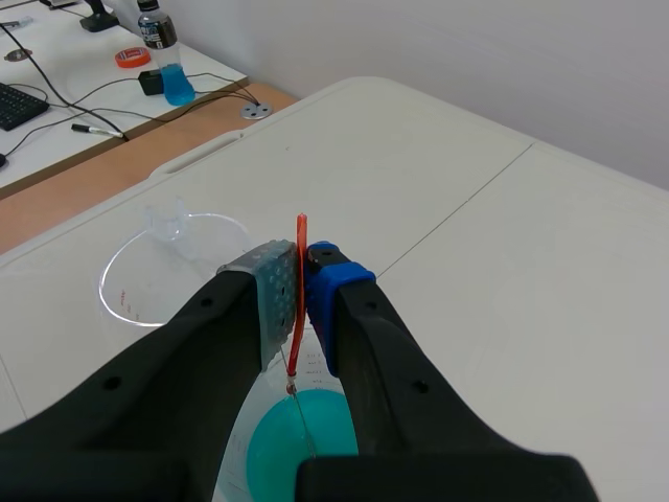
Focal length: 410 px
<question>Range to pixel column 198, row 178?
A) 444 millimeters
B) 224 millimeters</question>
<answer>A</answer>
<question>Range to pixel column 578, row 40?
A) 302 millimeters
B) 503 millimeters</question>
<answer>B</answer>
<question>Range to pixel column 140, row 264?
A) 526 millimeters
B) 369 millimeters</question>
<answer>B</answer>
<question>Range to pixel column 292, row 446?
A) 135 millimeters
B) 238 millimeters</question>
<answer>B</answer>
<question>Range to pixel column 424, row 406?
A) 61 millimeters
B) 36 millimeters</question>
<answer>A</answer>
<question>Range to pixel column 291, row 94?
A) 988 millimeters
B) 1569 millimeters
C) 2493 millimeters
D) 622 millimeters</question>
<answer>A</answer>
